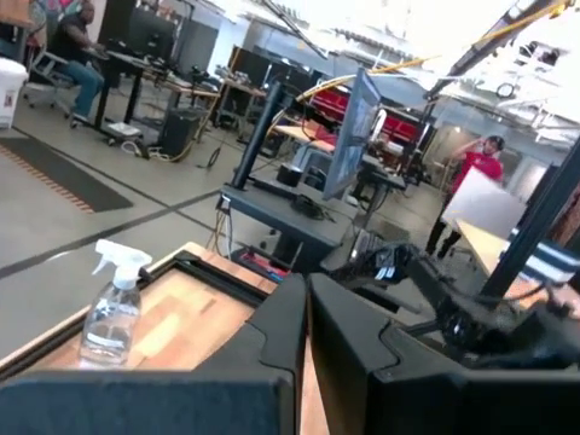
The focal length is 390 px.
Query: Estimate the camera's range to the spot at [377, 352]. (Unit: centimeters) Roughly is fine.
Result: approximately 6 centimeters
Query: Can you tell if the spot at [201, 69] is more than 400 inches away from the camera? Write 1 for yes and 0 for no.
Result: 0
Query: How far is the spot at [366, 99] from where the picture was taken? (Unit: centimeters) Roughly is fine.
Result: approximately 146 centimeters
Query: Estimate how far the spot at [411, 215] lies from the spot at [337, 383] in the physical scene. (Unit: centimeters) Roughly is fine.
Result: approximately 547 centimeters
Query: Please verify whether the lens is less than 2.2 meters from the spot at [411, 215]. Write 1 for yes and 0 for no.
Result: 0
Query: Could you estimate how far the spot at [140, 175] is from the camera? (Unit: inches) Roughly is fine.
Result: approximately 157 inches
